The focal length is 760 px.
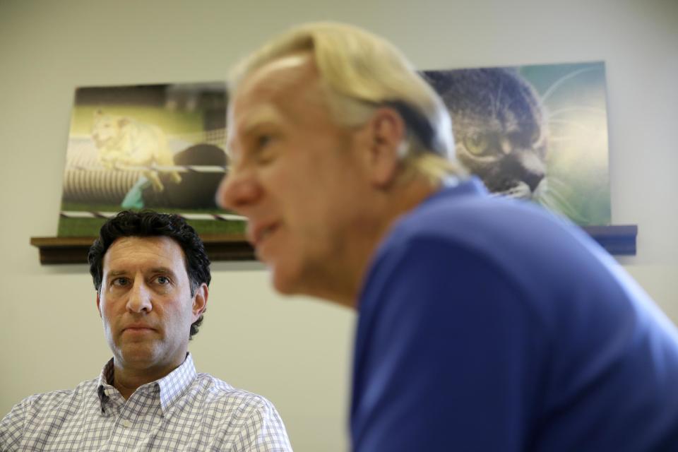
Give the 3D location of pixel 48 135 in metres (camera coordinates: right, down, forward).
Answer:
(-1.29, -0.40, 3.36)

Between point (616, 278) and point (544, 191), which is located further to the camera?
point (544, 191)

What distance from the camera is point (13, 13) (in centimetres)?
354

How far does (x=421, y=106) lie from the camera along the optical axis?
0.77 metres

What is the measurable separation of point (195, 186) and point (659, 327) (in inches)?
103

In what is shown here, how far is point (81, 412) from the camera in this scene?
7.23 ft

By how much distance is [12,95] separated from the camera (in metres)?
3.46

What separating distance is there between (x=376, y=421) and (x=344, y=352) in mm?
2438

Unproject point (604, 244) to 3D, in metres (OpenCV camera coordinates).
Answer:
(1.00, 0.07, 2.87)

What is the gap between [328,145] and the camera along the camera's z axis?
2.46ft

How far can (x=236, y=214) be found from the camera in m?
3.04

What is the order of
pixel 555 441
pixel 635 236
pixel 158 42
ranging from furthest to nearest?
1. pixel 158 42
2. pixel 635 236
3. pixel 555 441

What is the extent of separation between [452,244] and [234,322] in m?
2.56

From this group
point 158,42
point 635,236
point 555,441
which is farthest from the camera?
point 158,42

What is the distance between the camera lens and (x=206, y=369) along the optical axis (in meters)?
3.00

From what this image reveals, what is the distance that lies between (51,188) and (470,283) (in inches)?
120

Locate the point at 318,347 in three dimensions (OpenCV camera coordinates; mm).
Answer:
(-81, 474, 2957)

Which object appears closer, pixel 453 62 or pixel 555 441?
pixel 555 441

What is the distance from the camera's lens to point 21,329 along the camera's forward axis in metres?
3.14

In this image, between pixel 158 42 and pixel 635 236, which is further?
pixel 158 42

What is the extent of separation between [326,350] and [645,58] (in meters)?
1.74

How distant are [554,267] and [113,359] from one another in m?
1.98

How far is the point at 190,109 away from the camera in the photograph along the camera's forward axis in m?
3.25
